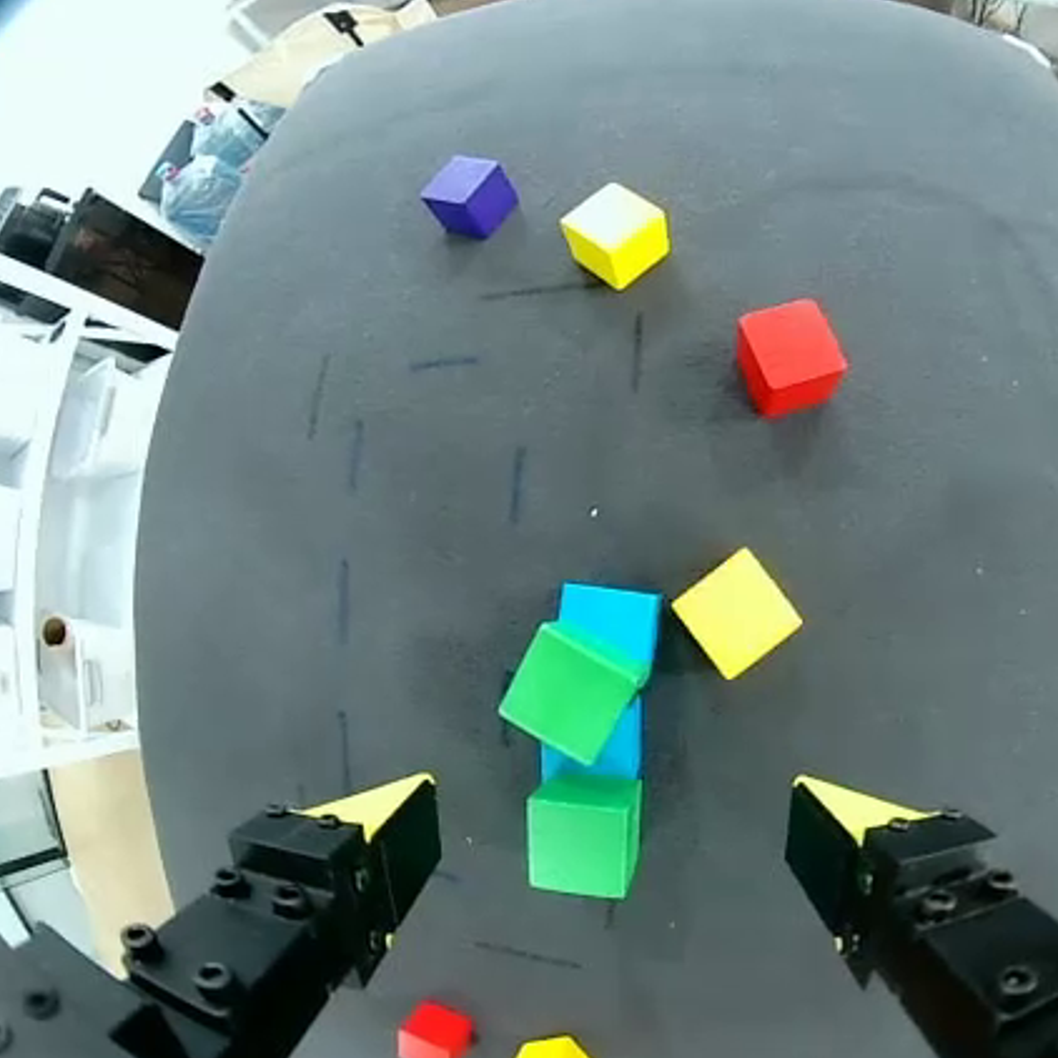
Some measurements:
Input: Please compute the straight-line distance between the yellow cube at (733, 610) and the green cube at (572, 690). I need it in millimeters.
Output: 57 millimeters.
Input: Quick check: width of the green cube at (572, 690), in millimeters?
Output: 30 millimeters.
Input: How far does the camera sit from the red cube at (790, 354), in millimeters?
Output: 157 millimeters.
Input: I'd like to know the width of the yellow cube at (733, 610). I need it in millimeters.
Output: 30 millimeters.
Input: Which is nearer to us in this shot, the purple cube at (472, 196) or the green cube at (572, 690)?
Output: The green cube.
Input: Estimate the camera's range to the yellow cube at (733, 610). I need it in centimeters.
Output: 16.1 centimeters.
